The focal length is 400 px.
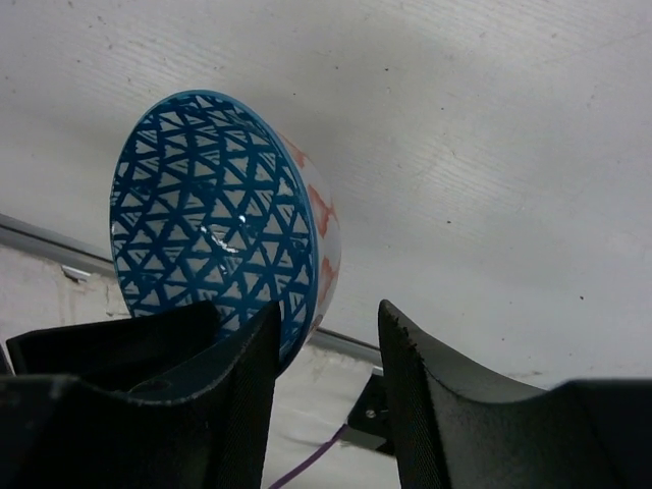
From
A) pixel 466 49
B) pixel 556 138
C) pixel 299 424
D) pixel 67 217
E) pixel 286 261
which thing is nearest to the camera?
pixel 286 261

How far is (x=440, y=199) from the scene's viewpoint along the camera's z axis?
0.920ft

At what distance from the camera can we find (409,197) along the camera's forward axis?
0.28 metres

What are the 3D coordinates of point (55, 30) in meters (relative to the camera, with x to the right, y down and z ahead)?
(-0.174, -0.138, 0.247)

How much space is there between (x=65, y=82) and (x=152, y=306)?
6.69 inches

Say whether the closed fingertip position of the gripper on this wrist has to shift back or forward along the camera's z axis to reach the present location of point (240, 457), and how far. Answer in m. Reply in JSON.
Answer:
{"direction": "back", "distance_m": 0.070}

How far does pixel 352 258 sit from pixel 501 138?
0.13m

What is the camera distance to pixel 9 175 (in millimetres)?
301

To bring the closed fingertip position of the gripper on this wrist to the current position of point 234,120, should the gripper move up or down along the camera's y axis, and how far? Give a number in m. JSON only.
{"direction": "up", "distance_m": 0.075}

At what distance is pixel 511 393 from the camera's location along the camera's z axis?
0.213ft

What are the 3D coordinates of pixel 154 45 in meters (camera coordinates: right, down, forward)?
(-0.112, -0.128, 0.246)

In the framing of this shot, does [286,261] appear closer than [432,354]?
No

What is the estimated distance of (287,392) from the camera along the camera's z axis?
385 mm

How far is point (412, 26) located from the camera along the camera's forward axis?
0.23 meters

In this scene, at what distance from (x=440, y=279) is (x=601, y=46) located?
178 millimetres

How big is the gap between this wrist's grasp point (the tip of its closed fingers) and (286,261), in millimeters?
65

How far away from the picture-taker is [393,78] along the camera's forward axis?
24.4cm

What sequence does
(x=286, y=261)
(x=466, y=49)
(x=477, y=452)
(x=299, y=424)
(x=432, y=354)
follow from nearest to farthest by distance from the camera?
(x=477, y=452) < (x=432, y=354) < (x=286, y=261) < (x=466, y=49) < (x=299, y=424)

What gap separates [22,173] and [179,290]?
19.0 centimetres

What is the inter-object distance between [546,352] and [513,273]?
3.58 inches

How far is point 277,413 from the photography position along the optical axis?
40.1 cm

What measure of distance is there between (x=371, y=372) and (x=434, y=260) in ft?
0.42

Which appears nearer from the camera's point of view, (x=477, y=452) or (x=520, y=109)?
(x=477, y=452)

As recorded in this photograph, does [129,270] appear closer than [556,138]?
Yes

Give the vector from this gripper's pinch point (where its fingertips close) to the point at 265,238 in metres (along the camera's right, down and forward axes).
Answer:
(-0.035, -0.024, 0.063)

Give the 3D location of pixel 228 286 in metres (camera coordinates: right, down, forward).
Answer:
(-0.058, 0.020, 0.220)

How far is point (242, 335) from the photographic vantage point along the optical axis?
0.352ft
